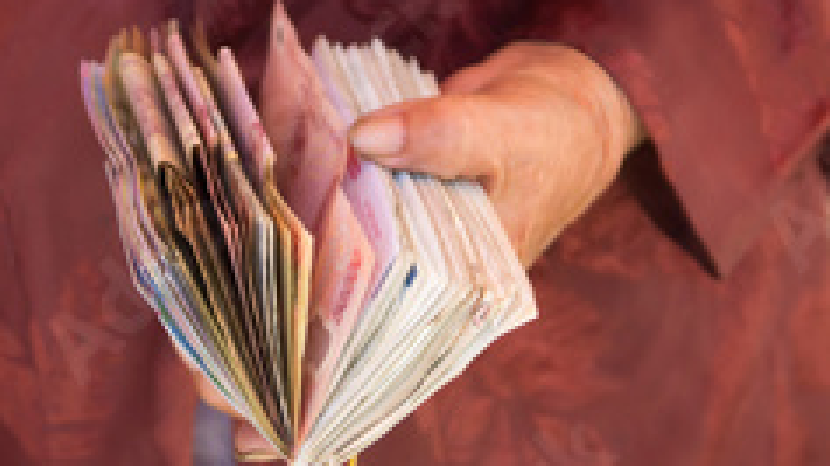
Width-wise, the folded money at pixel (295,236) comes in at twelve centimetres.
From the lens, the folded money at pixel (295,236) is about forty-three centimetres away.
